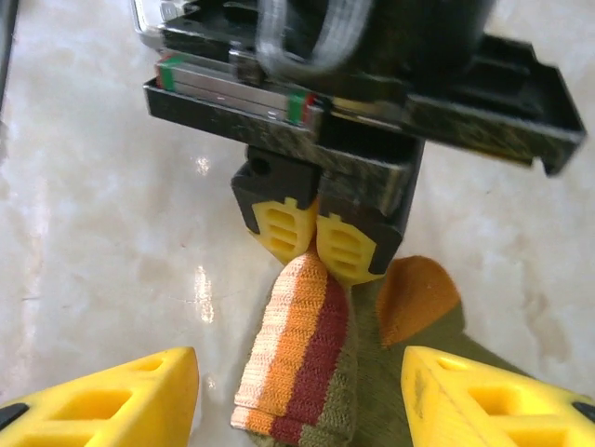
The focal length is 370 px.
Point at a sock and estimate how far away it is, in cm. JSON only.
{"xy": [296, 393], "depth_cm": 12.2}
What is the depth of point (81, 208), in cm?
15.5
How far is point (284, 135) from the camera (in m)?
0.085
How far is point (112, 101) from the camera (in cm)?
17.3
